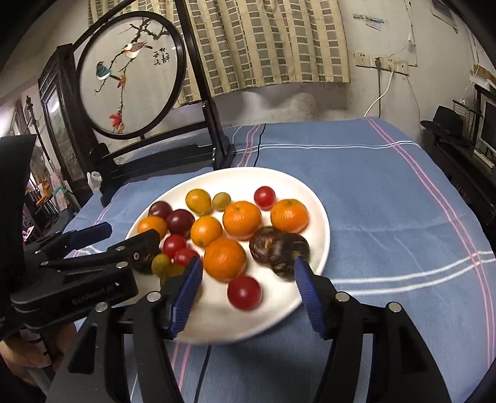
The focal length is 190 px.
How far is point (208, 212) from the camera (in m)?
0.279
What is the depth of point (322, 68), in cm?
62.6
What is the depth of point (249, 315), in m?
0.152
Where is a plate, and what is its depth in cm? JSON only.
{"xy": [316, 198], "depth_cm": 21.4}
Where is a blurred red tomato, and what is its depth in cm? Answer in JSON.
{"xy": [244, 292], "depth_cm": 14.7}
